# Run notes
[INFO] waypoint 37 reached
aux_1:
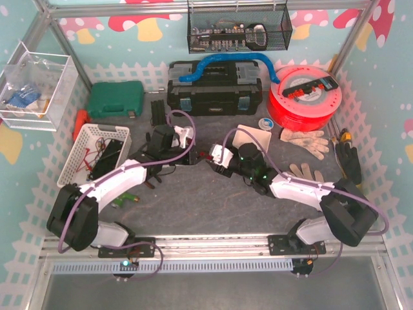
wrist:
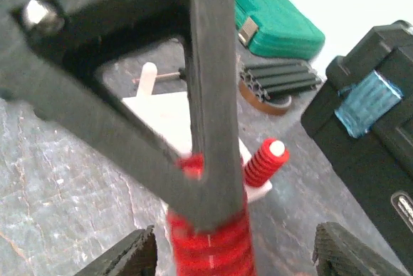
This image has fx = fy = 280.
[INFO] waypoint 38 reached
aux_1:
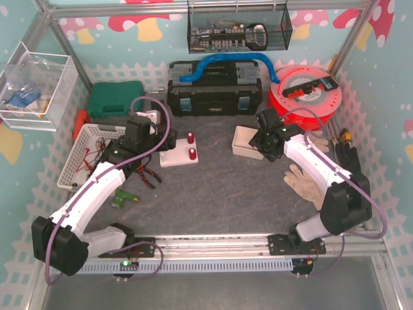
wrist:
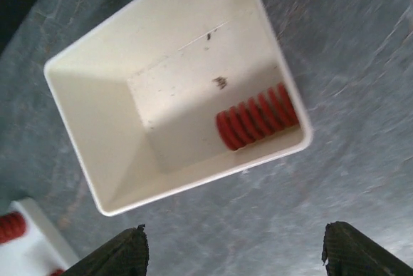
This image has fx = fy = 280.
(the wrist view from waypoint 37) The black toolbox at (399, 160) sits 29.5 cm from the gripper's fingertips.
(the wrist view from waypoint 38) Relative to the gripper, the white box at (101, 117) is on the left.
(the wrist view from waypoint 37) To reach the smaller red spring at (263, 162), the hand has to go right.
